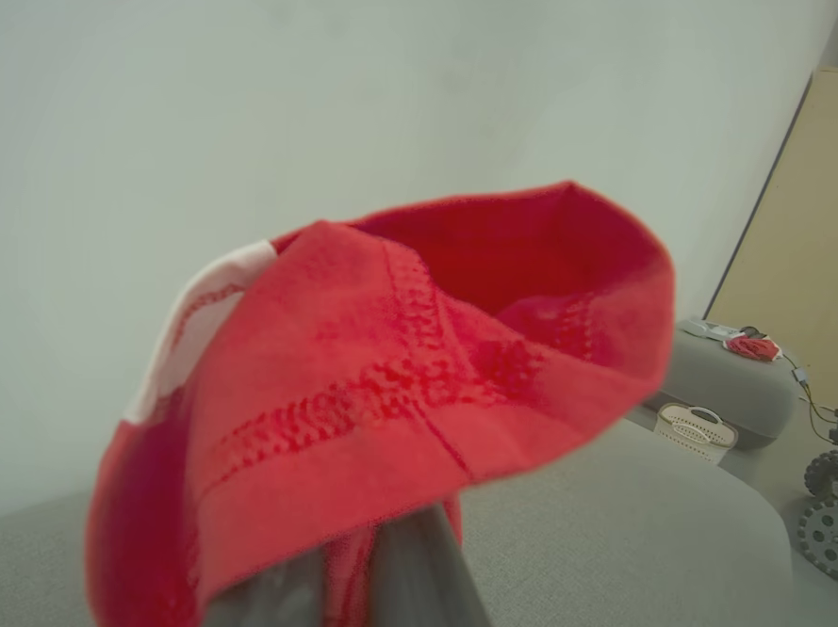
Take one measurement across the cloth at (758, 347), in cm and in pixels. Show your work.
Real size ≈ 19.4 cm
Edge pixels: (723, 343), (781, 351)
Size in pixels = sqrt((781 - 723)^2 + (351 - 343)^2) = 59 px
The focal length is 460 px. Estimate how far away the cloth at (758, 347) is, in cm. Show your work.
Distance from the camera = focal length * real size / size in pixels = 460 * 19.4 / 59 = 151.3 cm
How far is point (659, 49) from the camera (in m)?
0.685
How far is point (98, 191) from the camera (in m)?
0.337
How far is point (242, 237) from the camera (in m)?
0.421
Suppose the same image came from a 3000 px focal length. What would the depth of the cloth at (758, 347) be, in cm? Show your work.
Distance from the camera = focal length * real size / size in pixels = 3000 * 19.4 / 59 = 986.4 cm
